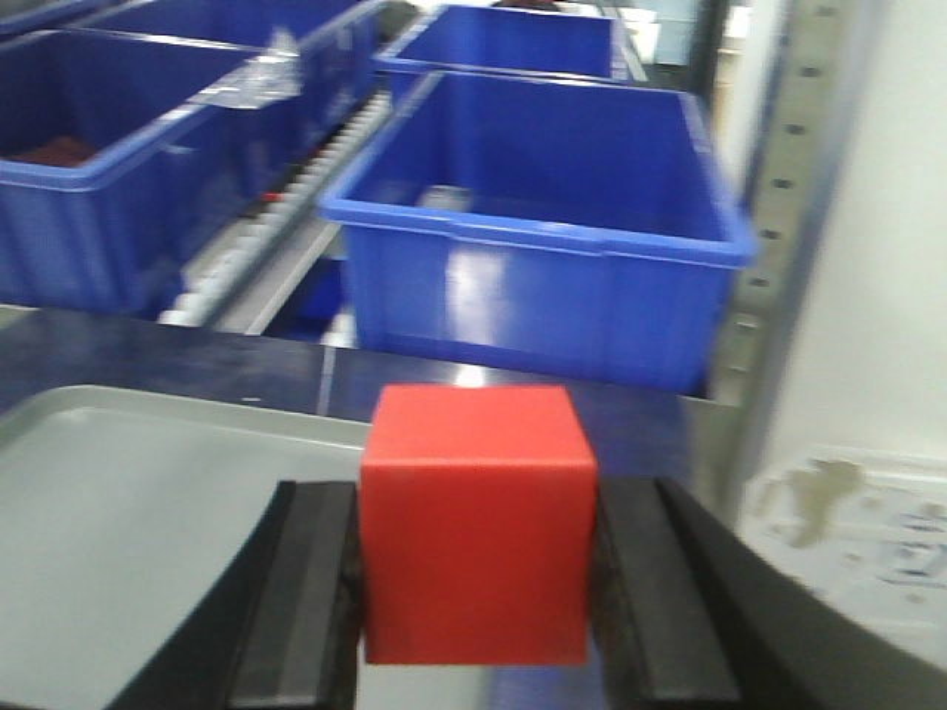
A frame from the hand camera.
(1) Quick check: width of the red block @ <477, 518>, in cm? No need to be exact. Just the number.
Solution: 3
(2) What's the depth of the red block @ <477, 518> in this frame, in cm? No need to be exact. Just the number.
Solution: 11
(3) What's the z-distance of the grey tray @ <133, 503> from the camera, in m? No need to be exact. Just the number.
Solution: 0.48
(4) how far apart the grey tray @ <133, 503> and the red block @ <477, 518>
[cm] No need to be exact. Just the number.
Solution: 44
